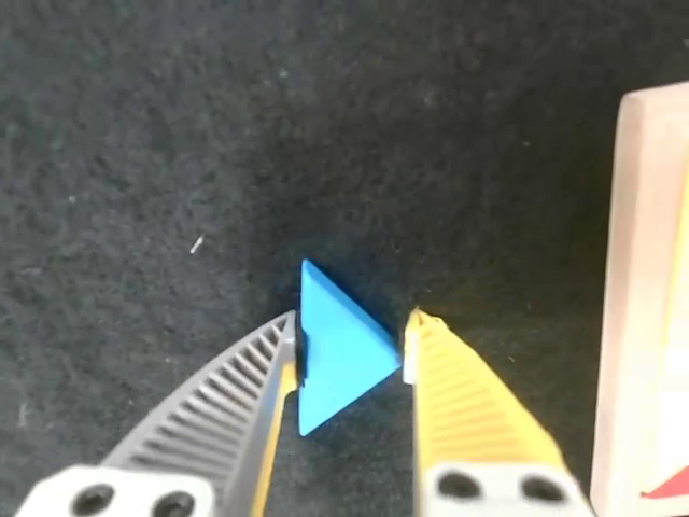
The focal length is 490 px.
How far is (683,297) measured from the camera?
0.340ft

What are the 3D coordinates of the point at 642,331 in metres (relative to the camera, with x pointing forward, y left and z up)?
(0.108, -0.068, -0.017)

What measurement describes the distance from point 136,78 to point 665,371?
129mm

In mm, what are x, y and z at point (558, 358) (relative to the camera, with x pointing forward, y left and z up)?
(116, -53, -25)

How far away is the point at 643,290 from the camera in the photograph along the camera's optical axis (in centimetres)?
10.3

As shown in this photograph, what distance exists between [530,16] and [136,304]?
97 mm

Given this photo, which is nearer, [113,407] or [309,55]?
[309,55]

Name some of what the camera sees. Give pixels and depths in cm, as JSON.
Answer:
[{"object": "light blue triangle", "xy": [339, 349], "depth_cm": 10.8}]

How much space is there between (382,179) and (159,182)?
0.044 metres

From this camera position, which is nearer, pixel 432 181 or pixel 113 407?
pixel 432 181

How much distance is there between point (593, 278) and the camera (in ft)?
0.349

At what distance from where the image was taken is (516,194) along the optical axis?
98 mm

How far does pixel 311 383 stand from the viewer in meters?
0.112

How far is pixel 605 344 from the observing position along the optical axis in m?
0.113

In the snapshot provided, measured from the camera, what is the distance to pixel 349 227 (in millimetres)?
101

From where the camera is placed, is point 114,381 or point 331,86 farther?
point 114,381

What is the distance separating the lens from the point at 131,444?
82 millimetres

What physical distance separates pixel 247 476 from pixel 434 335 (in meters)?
0.049
